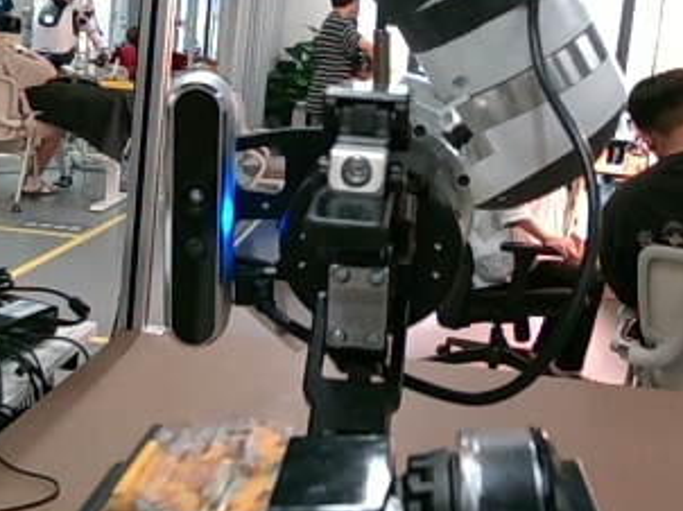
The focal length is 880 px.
| far object the point at column 625, row 394 vs the point at column 424, row 105 | The point at column 625, row 394. |
| far object the point at column 145, row 344 vs the point at column 381, row 193 | The point at column 145, row 344. |
| far object the point at column 193, row 475 vs the point at column 663, row 308 | The point at column 663, row 308. |
| distance camera to the point at column 451, row 229 | 429 mm. |
| direct distance the point at column 145, row 344–the point at column 424, row 105 | 1046 mm. |
